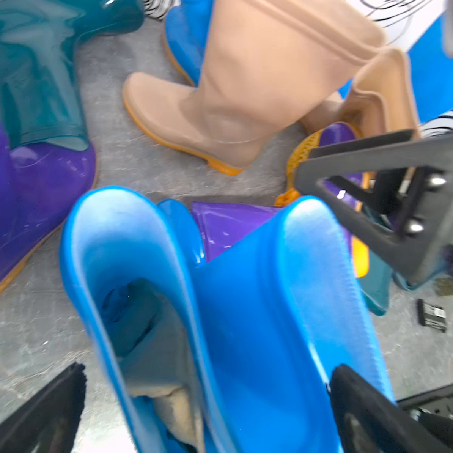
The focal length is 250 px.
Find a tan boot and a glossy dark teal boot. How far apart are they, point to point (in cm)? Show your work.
Tan boot: pixel (286, 47), depth ≈ 25.0 cm
Glossy dark teal boot: pixel (28, 33), depth ≈ 34.0 cm
Offset in the image plane ≈ 32.7 cm
Depth offset = 34.0 - 25.0 = 9.0 cm
Total distance = sqrt(offset in the image plane^2 + depth offset^2) = sqrt(32.7^2 + 9.0^2) = 33.9 cm
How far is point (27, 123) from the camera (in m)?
0.318
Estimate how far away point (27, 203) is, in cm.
26.6
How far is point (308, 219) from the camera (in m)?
0.128
